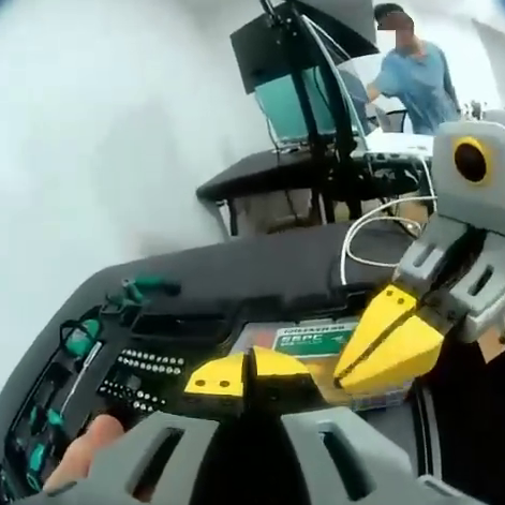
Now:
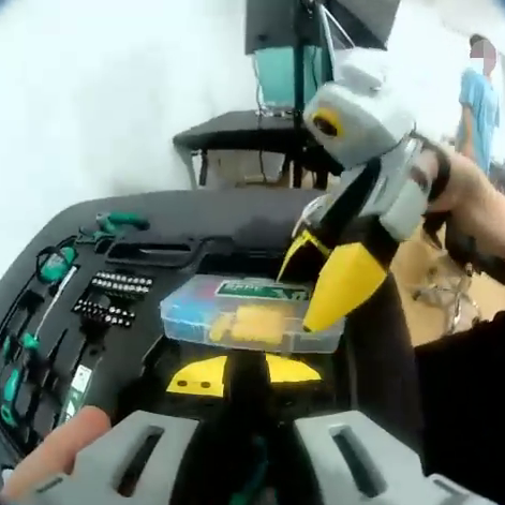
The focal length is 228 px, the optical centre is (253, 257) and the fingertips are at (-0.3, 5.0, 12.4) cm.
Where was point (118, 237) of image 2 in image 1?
[144, 307]
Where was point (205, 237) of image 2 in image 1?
[242, 300]
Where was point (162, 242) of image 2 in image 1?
[194, 312]
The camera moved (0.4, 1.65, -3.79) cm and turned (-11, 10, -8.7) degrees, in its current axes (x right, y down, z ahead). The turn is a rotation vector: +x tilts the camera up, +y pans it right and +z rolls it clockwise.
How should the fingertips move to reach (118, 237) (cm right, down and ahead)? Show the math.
In image 1: (144, 307)
Lens distortion: too large to triangulate
Depth by eye ~ 24.1 cm
Right of the camera ~ -16.4 cm
Down from the camera ~ -2.4 cm
Offset = (right, down, depth) - fingertips = (-16.4, -2.4, 24.1) - (-0.3, 5.0, 12.4) = (-16.1, -7.4, 11.7) cm
Is that point where the fingertips would close? no
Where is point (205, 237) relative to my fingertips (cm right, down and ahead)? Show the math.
In image 1: (242, 300)
Lens distortion: too large to triangulate
Depth by eye ~ 22.8 cm
Right of the camera = (x - centre x) * depth / focal length = (205 - 253) * 22.8 / 228 = -4.8 cm
Down from the camera = (y - centre y) * depth / focal length = (237 - 257) * 22.8 / 228 = -2.0 cm
Offset = (right, down, depth) - fingertips = (-4.8, -2.0, 22.8) - (-0.3, 5.0, 12.4) = (-4.5, -7.0, 10.4) cm
Is that point where the fingertips would close? no
